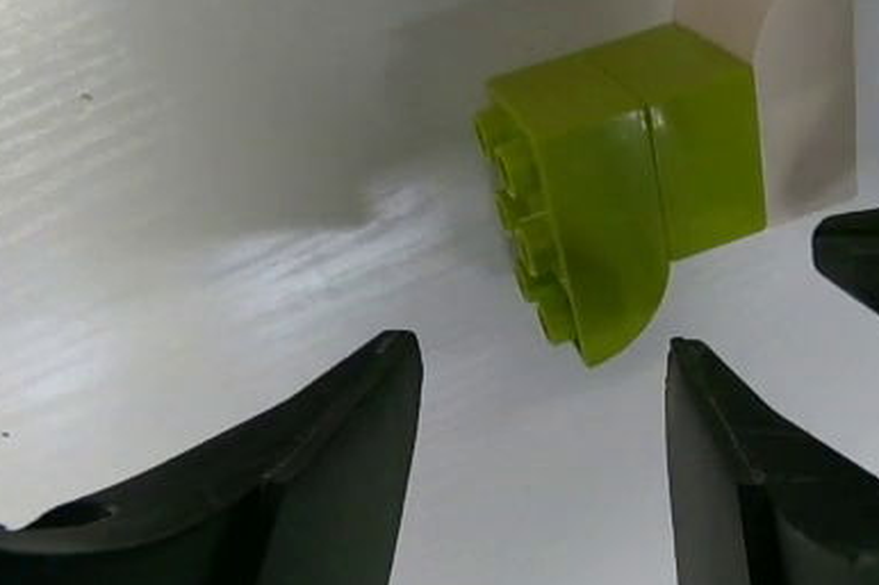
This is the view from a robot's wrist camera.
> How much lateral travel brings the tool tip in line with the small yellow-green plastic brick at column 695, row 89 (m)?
Right: 0.027 meters
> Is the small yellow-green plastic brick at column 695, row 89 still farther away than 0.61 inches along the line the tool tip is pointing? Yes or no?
Yes
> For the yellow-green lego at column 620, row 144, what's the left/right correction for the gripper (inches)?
Right: 0.6 inches
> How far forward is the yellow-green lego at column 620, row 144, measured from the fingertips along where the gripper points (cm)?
2.4 centimeters
